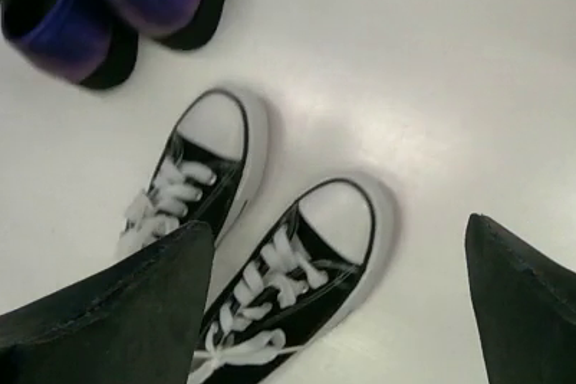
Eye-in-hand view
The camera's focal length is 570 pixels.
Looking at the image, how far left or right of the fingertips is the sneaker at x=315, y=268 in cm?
left 2.5
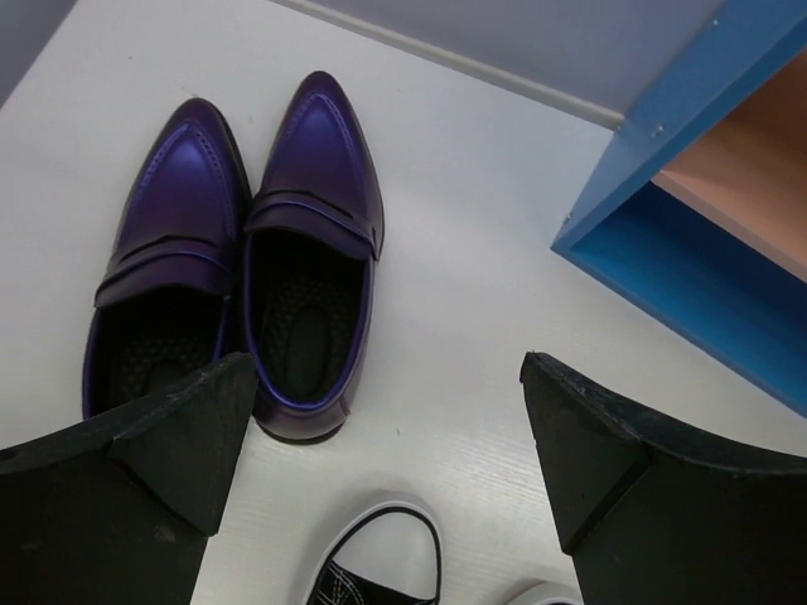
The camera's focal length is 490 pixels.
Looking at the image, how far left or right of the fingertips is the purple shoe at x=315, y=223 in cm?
left 5.3
